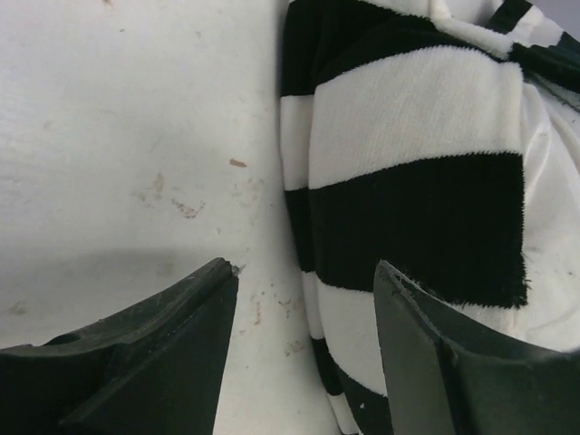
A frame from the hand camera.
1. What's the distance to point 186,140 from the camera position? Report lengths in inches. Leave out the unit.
8.1
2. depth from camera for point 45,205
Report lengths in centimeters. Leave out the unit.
16.0
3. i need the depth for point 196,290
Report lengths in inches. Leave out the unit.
4.3
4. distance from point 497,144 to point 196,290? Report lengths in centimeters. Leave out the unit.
14.8
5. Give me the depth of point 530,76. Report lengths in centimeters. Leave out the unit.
22.3
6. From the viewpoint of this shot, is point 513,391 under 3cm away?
No
